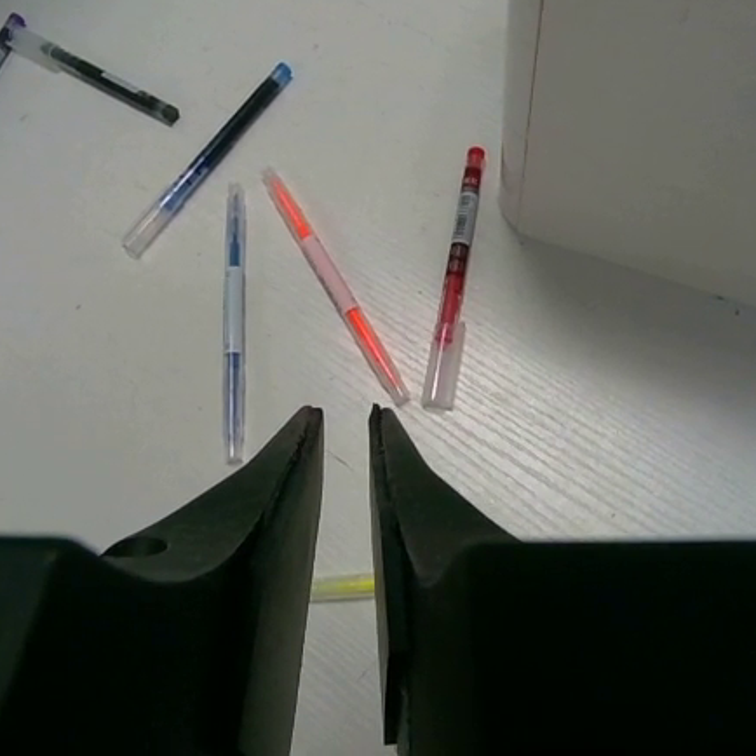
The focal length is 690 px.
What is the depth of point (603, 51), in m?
0.22
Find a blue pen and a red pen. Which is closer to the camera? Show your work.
Blue pen: at (152, 223), depth ~ 37.7 cm
Red pen: at (446, 354), depth ~ 32.9 cm
Depths: 32.9 < 37.7
Closer to the camera: red pen
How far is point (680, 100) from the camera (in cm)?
22.4
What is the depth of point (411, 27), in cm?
40.5
